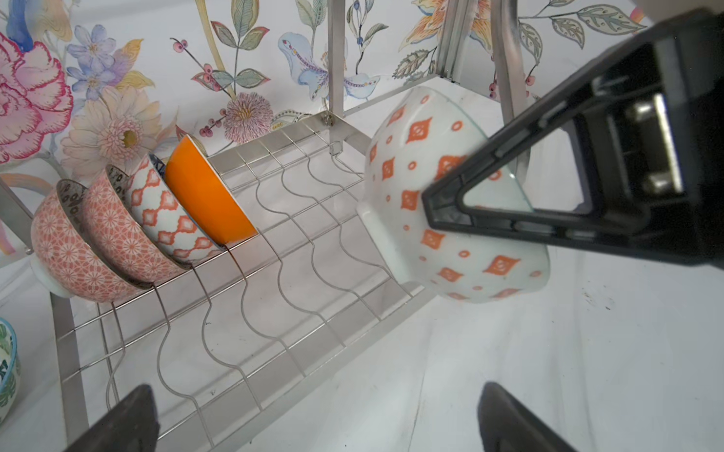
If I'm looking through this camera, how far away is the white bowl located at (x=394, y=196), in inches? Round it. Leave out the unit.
6
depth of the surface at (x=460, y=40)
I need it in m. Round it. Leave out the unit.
0.71
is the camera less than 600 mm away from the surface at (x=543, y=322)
yep
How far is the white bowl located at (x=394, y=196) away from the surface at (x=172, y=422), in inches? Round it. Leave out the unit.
10
